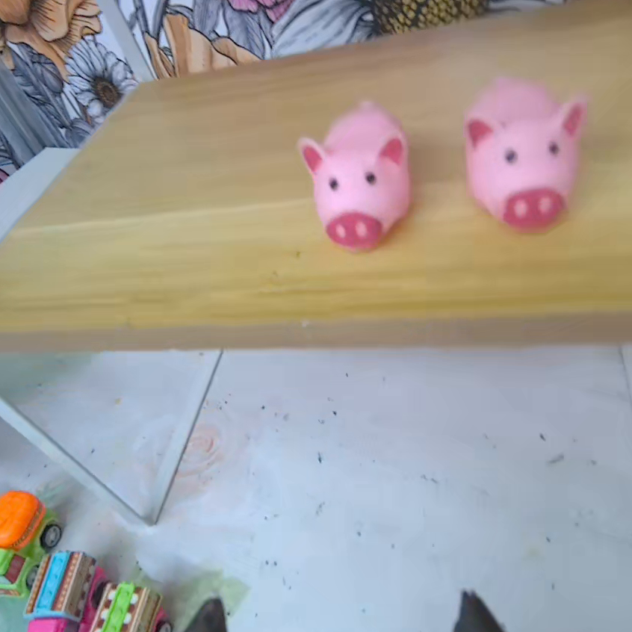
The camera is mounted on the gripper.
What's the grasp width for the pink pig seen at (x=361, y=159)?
0.03 meters

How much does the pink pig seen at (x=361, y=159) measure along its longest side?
0.04 meters

